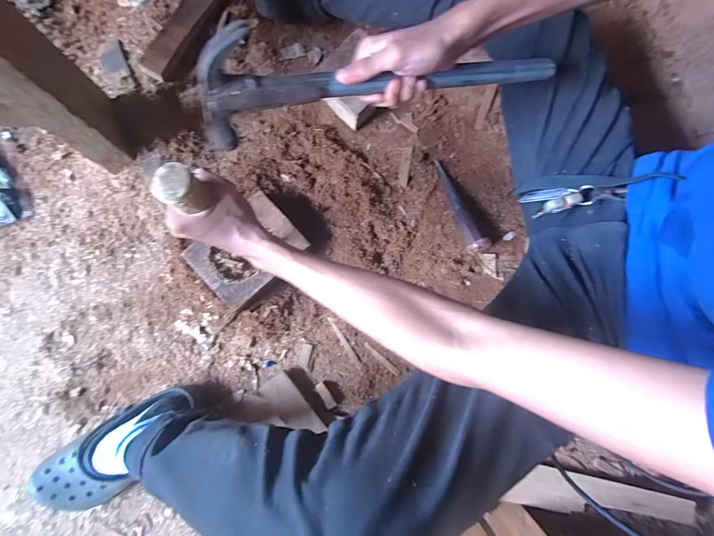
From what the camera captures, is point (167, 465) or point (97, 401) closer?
point (167, 465)

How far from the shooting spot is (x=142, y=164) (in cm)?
62.5

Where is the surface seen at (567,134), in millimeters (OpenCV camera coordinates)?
(290, -183, 464)

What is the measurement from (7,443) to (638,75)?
1400mm

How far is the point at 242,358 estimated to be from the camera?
61.5cm

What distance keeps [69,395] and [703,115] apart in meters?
1.329

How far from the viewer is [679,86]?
683mm

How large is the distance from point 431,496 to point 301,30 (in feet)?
2.643

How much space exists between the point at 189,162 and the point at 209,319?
29.7cm

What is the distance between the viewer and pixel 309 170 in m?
0.673

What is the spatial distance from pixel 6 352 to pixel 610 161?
104.4 cm

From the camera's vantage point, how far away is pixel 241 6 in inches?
27.98

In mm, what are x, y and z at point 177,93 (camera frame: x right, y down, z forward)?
(-361, -350, 678)

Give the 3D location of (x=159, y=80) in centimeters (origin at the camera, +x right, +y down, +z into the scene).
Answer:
(-38.9, -36.9, 66.5)

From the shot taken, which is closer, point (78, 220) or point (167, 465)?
point (167, 465)

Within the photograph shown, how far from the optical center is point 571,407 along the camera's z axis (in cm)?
22.1

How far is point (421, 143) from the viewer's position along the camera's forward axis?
69.0 centimetres

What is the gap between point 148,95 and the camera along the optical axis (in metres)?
0.658

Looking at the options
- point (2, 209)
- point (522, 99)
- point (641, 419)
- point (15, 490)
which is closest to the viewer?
point (641, 419)

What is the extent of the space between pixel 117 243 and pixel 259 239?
17.61 inches

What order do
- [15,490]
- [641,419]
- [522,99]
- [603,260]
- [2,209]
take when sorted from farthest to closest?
[2,209] → [15,490] → [522,99] → [603,260] → [641,419]

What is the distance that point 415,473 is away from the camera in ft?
0.872

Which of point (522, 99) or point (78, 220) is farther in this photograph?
point (78, 220)
